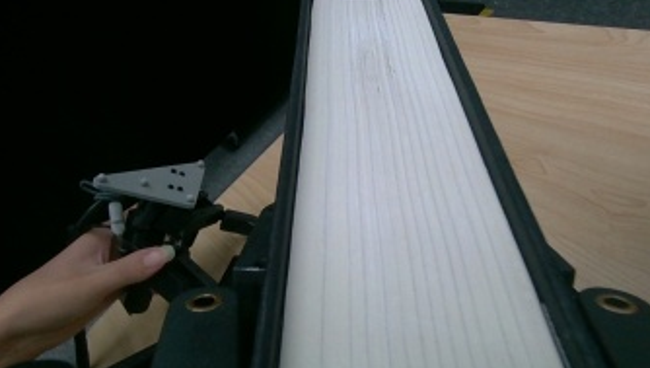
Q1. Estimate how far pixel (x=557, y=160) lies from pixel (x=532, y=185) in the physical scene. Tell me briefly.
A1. The estimated distance from pixel (x=557, y=160) to pixel (x=532, y=185) is 3.2 centimeters.

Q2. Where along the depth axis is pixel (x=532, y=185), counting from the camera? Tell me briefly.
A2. The depth of pixel (x=532, y=185) is 34.0 centimeters.

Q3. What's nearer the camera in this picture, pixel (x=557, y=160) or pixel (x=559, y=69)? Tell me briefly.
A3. Between pixel (x=557, y=160) and pixel (x=559, y=69), the lens is nearest to pixel (x=557, y=160).

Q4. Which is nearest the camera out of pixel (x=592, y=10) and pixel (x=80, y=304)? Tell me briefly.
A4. Out of pixel (x=592, y=10) and pixel (x=80, y=304), closest to the camera is pixel (x=80, y=304).

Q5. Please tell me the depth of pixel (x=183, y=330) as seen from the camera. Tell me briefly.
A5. The distance from the camera to pixel (x=183, y=330) is 6.3 centimeters.

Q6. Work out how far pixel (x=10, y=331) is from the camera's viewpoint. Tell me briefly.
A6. Pixel (x=10, y=331) has a depth from the camera of 33.0 centimeters.

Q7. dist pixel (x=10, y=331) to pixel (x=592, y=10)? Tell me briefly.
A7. Measured point to point, pixel (x=10, y=331) and pixel (x=592, y=10) are 159.4 centimeters apart.

